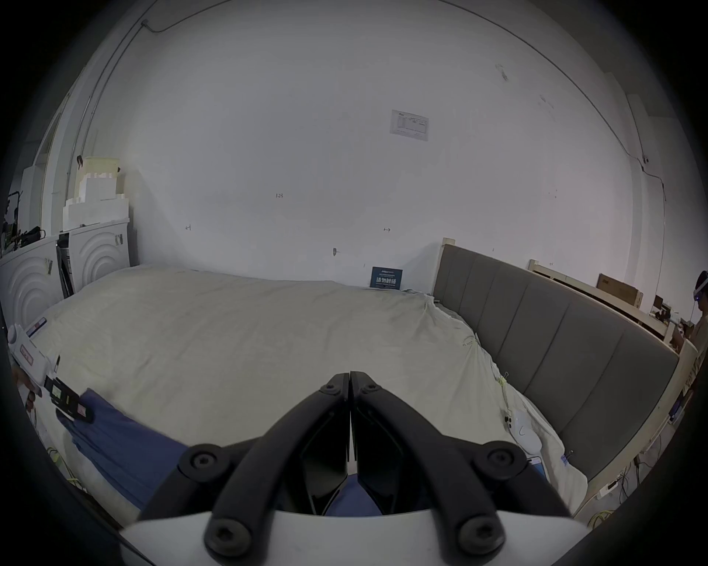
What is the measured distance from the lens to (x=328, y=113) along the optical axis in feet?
2.971

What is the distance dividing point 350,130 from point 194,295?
44.45 inches

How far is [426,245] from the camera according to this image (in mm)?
1160

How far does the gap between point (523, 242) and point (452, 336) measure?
3.701 feet

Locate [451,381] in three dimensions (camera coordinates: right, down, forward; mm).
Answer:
(248, 249, 461)

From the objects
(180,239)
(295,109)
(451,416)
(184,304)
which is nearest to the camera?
(451,416)

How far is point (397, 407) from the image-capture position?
0.070 meters

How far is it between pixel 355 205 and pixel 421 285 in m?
0.609

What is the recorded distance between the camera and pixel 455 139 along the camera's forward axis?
966 millimetres

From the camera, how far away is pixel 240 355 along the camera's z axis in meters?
0.477

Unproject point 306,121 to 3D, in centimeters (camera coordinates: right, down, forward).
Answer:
(-26.7, -89.9, 91.4)

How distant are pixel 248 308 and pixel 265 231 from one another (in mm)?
548

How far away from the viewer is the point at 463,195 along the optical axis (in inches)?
42.36

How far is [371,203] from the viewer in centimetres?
108.0

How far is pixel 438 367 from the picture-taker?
51.6cm

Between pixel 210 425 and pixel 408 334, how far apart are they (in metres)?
0.622

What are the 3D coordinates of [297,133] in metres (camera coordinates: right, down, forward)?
(-0.316, -0.829, 0.934)

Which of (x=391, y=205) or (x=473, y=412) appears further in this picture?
(x=391, y=205)

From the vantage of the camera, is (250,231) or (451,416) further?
(250,231)

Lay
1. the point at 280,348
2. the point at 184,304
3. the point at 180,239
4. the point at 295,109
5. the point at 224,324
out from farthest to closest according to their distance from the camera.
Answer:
the point at 180,239 > the point at 295,109 > the point at 184,304 > the point at 224,324 > the point at 280,348

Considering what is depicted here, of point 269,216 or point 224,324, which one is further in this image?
point 269,216

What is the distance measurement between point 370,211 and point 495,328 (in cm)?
83.7

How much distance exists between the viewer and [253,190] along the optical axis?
1.018 metres
